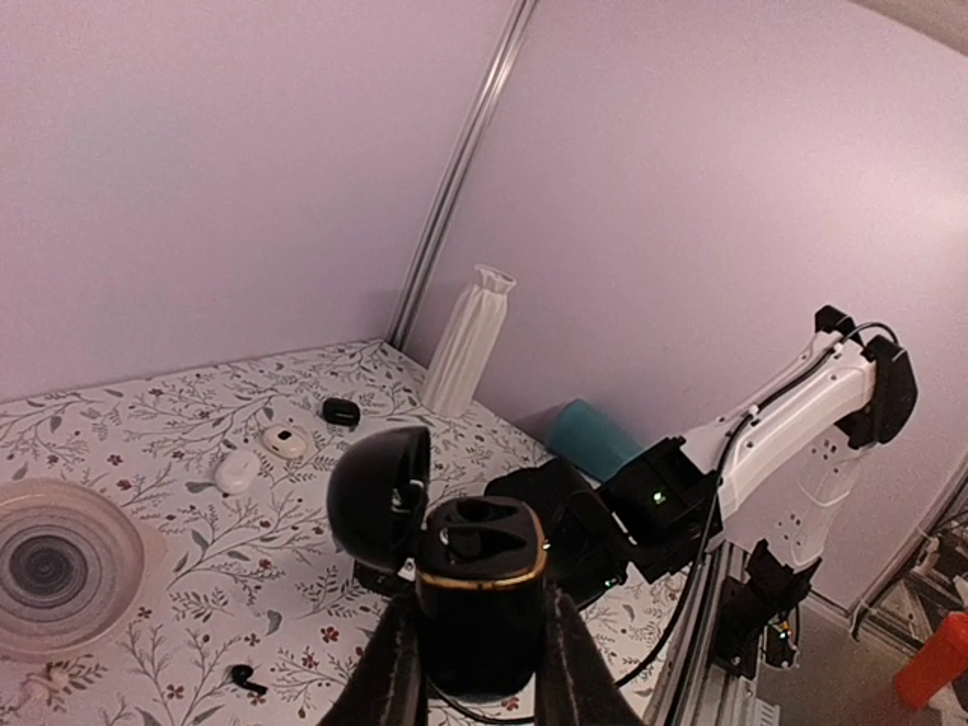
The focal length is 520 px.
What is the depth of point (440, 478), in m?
0.667
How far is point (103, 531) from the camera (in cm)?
35.4
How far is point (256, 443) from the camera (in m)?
0.577
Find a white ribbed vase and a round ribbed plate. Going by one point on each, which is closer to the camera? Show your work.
White ribbed vase: pixel (465, 347), depth: about 78.3 cm
Round ribbed plate: pixel (71, 551), depth: about 31.9 cm
Depths: 31.9 < 78.3
Closer: round ribbed plate
